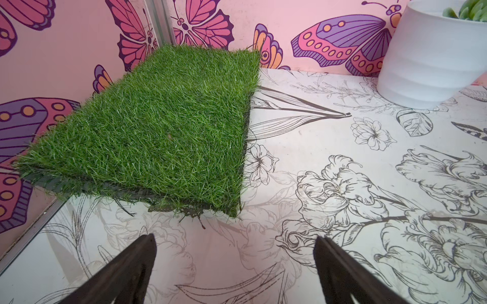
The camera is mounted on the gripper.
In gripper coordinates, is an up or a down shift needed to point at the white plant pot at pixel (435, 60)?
up
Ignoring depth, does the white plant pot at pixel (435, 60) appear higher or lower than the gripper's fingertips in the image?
higher
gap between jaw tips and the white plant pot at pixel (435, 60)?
32.7 cm
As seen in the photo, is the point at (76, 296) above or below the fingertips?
below
